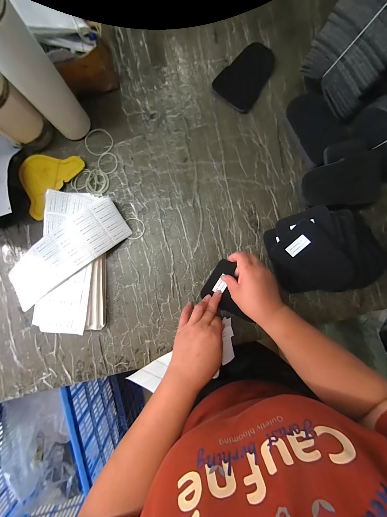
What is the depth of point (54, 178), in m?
0.398
